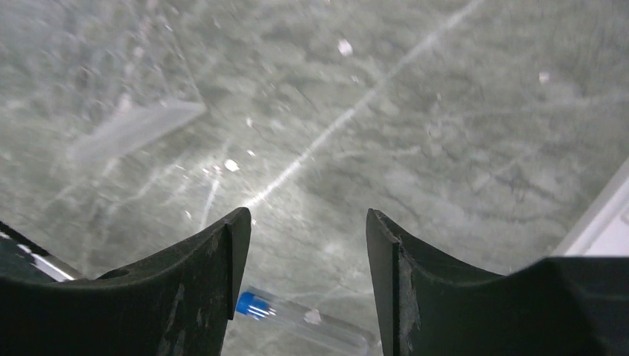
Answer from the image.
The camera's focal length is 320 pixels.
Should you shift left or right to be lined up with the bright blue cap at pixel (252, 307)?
left
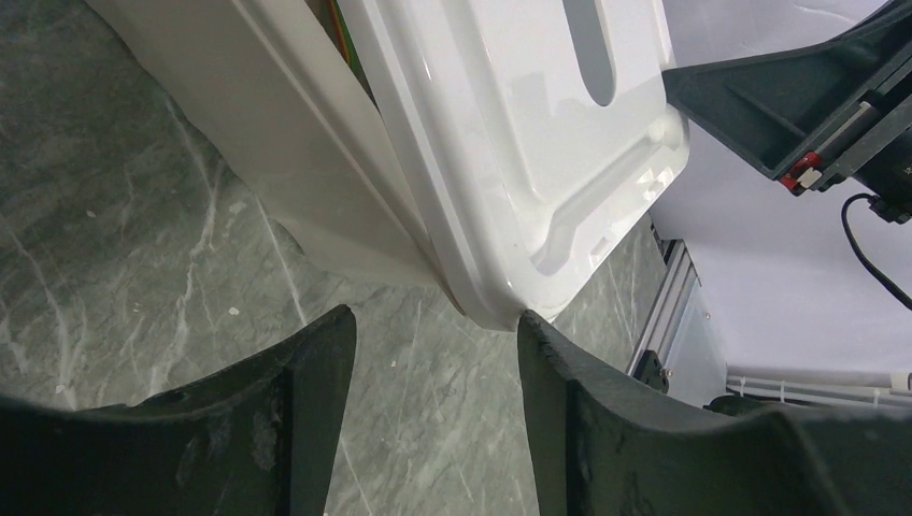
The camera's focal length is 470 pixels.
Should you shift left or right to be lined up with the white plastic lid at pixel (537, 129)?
right
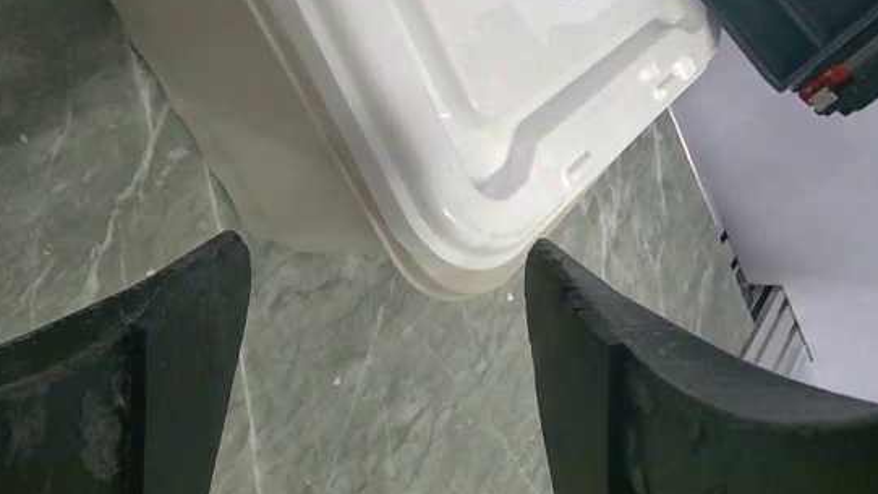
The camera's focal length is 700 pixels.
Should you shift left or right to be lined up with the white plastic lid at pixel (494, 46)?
right
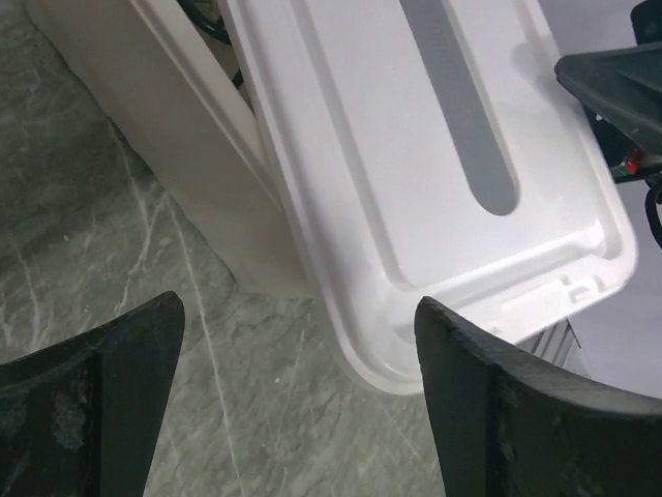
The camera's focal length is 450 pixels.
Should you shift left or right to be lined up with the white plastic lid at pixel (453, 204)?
right
